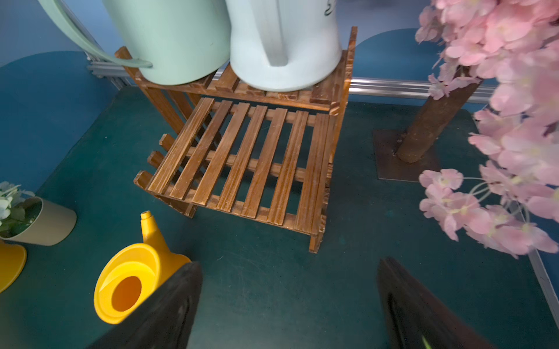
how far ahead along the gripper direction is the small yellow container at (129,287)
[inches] 5.0 inches
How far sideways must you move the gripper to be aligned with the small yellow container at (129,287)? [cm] left: 23.5 centimeters
